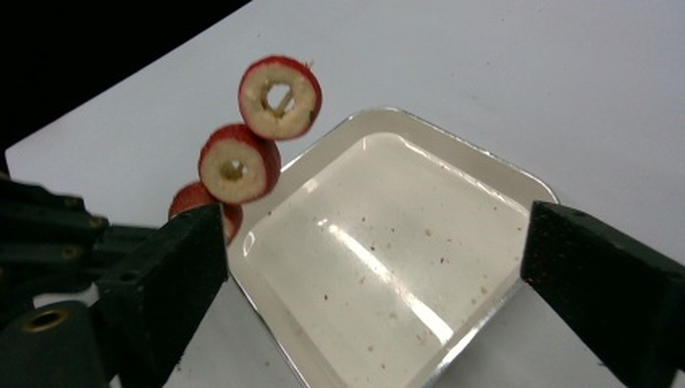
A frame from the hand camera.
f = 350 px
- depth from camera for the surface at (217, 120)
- About 32.9 cm.
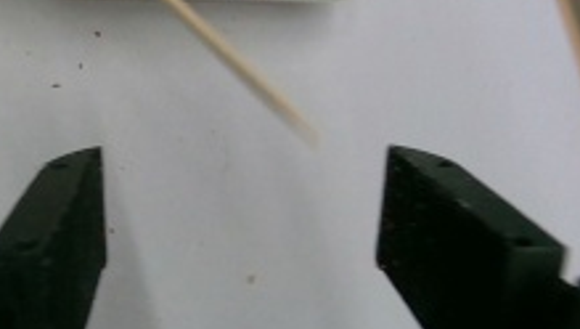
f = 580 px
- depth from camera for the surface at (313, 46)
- About 21.7 cm.
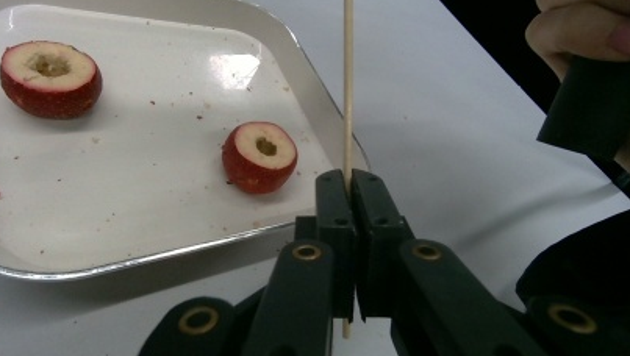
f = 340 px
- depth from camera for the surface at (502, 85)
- About 38.2 cm.
